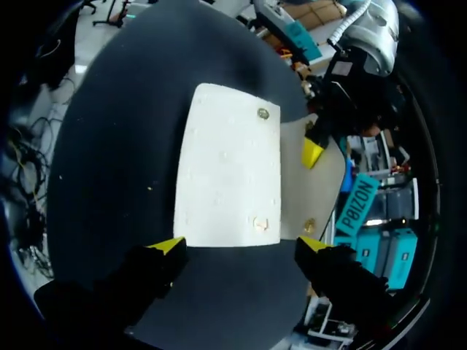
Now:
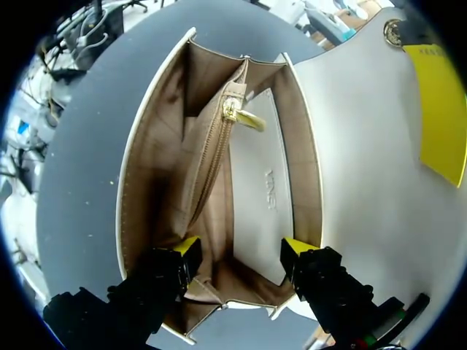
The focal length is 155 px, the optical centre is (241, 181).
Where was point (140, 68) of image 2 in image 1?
[144, 80]
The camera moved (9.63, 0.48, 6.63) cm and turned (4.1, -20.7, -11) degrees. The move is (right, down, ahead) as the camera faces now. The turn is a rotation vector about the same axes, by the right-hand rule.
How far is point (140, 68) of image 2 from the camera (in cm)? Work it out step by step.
Match in image 1: (144, 80)
Lens distortion: too large to triangulate
Estimated depth ≈ 13.9 cm
